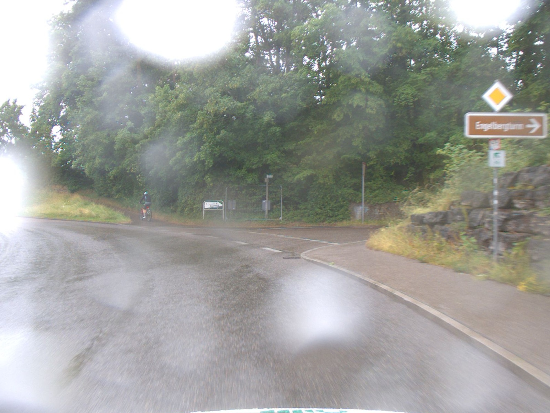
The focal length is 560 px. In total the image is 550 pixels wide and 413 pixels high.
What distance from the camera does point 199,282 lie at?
10561mm

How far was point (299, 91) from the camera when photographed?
2919 cm

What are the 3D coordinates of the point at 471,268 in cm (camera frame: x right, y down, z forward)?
(392, 119, 1110)

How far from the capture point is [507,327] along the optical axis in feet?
21.1

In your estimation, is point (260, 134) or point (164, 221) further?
point (164, 221)

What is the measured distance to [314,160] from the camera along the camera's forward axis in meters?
29.5

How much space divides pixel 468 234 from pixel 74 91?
1697 inches

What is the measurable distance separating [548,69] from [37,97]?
43.0 meters

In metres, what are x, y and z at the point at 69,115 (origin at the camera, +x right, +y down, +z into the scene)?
(-16.33, -6.87, 44.18)

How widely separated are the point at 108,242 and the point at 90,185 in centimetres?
3588

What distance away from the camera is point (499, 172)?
12.8 metres

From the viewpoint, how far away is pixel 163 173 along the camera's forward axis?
114 feet

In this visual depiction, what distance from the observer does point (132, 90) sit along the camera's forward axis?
5086cm

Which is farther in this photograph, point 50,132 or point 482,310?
point 50,132

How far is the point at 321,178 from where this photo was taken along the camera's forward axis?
28847 millimetres

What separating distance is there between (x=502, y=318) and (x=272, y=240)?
13.7 meters

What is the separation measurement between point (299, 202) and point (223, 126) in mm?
5877

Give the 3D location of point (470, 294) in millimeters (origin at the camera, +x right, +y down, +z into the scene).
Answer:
(3061, 1310, 8696)

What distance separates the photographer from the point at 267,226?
2885 centimetres

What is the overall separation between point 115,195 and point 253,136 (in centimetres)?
2030

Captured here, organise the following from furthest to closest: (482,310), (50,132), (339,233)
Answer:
(50,132)
(339,233)
(482,310)

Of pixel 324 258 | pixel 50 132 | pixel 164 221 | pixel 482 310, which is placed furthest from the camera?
pixel 50 132

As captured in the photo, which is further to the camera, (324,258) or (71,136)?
(71,136)
